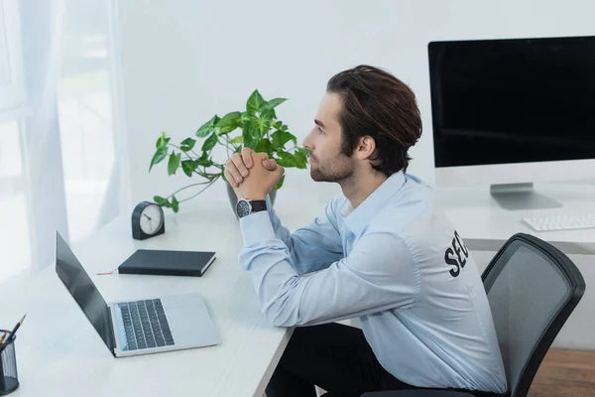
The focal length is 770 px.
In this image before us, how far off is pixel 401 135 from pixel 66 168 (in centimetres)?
163

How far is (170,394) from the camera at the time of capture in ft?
4.07

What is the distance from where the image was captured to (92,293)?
147 centimetres

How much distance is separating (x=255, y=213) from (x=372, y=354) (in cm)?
46

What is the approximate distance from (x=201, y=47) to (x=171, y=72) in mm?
159

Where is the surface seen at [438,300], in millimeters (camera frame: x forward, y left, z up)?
(1516, -276, -199)

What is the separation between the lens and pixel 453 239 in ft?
5.07

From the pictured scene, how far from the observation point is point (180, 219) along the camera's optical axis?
7.70 feet

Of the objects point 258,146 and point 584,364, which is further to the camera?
point 584,364

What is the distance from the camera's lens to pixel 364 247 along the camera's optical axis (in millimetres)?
1470

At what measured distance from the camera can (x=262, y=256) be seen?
158 cm

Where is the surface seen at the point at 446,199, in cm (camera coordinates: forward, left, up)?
(257, -50, 0)

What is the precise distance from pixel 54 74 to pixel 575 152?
5.84ft

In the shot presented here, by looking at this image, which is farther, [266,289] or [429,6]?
[429,6]

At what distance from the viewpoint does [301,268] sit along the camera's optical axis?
1.90 meters

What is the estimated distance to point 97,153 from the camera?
3016 mm

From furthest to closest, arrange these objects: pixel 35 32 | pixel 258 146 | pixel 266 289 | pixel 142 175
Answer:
pixel 142 175
pixel 35 32
pixel 258 146
pixel 266 289

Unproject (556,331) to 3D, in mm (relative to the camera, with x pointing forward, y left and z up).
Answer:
(1349, -451, -232)

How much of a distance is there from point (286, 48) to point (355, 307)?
1.60m

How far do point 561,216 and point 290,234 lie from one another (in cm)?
84

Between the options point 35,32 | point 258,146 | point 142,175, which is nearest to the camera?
point 258,146

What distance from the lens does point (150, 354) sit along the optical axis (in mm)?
1387
